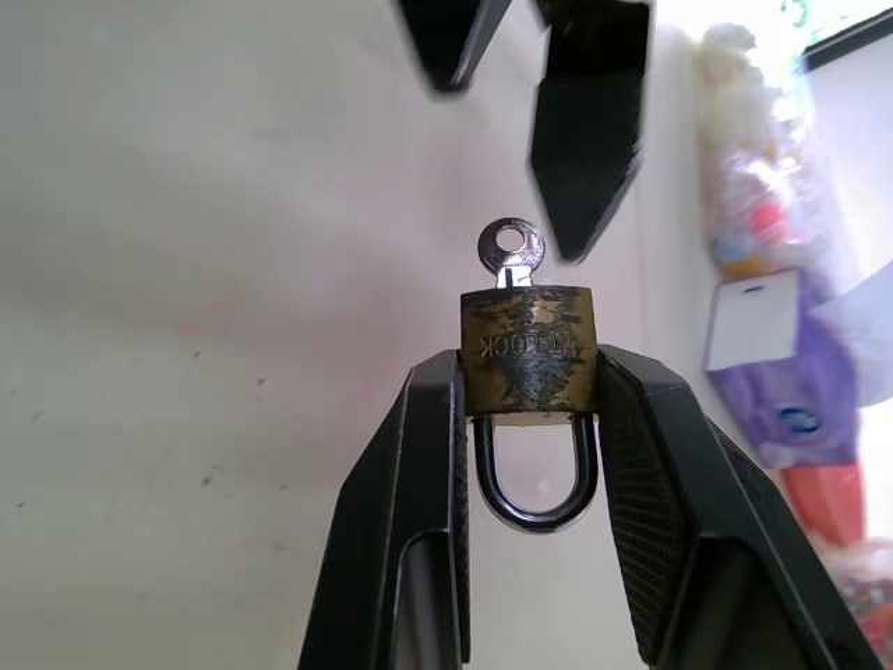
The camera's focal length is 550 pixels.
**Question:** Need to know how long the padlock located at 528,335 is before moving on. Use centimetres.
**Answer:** 6 centimetres or so.

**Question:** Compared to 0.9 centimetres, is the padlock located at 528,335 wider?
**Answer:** Yep

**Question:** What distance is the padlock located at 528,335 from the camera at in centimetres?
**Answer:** It's about 9 centimetres away.

